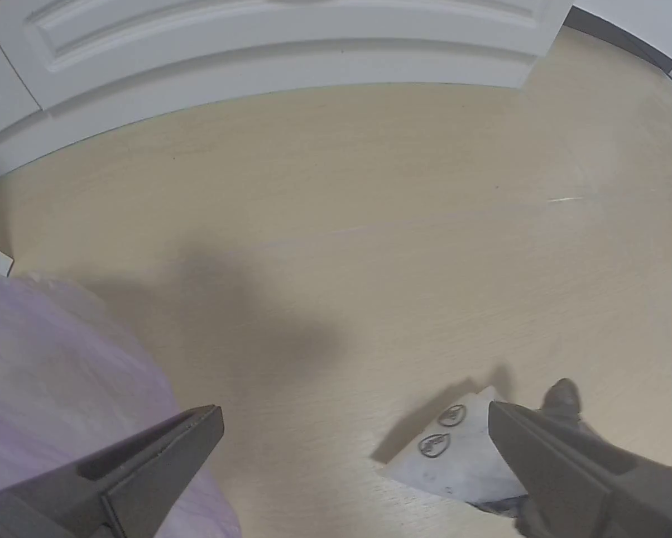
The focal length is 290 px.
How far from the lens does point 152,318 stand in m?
0.261

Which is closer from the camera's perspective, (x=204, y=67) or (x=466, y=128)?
(x=204, y=67)

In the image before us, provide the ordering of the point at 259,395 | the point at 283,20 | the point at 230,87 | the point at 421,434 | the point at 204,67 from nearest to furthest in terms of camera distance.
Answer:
the point at 421,434 < the point at 259,395 < the point at 283,20 < the point at 204,67 < the point at 230,87

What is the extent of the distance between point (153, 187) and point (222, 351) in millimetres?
225

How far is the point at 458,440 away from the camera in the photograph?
180 millimetres

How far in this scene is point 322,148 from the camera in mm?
347

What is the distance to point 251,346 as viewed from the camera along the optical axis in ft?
0.835

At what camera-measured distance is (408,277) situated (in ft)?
0.931

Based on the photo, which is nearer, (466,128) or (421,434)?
(421,434)

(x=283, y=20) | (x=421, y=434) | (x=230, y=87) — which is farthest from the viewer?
(x=230, y=87)

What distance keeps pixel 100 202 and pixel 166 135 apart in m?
0.130

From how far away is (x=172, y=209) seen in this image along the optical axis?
30.8 centimetres

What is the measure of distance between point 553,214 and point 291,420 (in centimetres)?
39.8

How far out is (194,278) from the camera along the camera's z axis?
0.278 m

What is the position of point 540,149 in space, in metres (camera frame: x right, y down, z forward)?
(0.320, -0.188, 0.371)

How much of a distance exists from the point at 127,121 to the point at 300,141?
0.284 meters

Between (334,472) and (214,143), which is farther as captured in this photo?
(214,143)

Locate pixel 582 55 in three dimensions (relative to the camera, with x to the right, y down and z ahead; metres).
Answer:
(0.773, -0.679, 0.592)

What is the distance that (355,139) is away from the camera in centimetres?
35.4

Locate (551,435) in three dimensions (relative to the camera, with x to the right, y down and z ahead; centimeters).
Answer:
(5.7, 4.5, 5.9)

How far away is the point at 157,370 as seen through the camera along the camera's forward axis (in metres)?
0.242

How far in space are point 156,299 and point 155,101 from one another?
296 mm

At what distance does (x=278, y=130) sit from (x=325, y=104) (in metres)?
0.083
